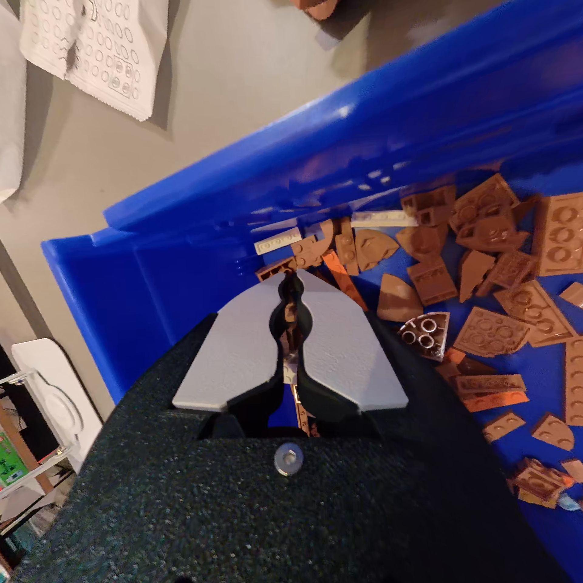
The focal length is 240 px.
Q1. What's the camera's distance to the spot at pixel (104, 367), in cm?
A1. Roughly 8.9 cm from the viewpoint.

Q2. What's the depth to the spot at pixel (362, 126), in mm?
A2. It's about 40 mm away.

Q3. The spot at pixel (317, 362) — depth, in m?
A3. Its depth is about 0.075 m.

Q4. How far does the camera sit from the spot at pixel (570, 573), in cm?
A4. Around 11.8 cm.

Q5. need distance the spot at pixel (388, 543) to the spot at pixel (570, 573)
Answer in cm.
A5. About 17.2 cm apart.

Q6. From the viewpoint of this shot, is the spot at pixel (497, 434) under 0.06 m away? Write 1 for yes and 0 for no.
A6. 0

